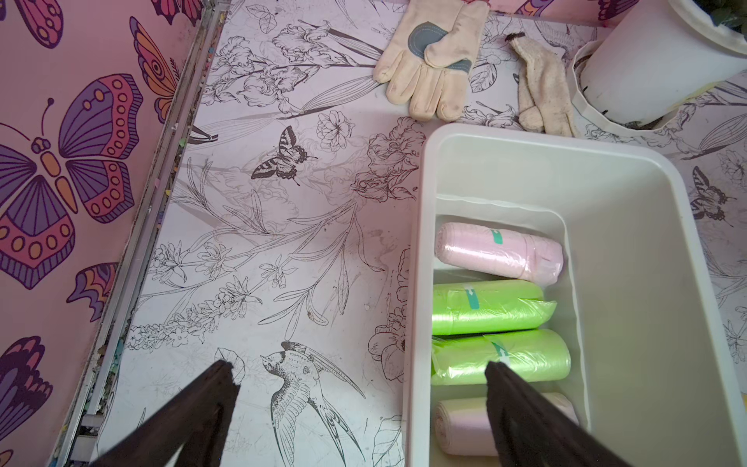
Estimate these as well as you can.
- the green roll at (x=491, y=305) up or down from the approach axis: Down
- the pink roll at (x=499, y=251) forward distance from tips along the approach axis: 7 inches
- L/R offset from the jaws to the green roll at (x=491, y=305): 5 inches right
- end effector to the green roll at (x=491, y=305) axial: 6 inches
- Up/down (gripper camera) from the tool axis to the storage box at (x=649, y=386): Down
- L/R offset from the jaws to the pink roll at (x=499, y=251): 6 inches right
